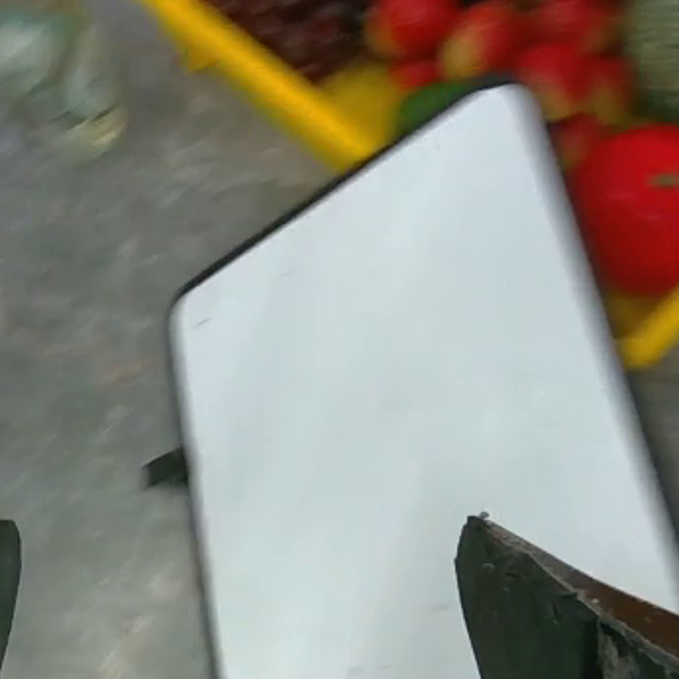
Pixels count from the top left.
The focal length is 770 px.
Should the camera pan right to bring the bottle near x=30, y=36 to the centre of the shot? -> no
If the photo were mistakenly rotated 180 degrees and then flipped left-to-right, which side of centre would the bottle near x=30, y=36 be on, left or right? -> left
